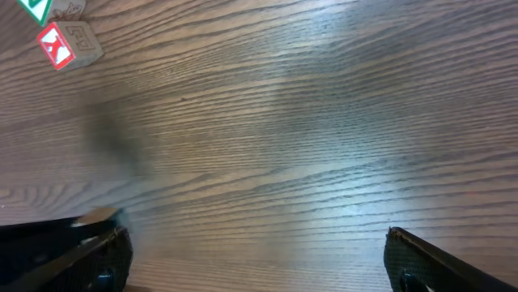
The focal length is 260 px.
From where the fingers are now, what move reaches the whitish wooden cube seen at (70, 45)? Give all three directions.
left: 15.3 cm, up: 5.6 cm, forward: 15.5 cm
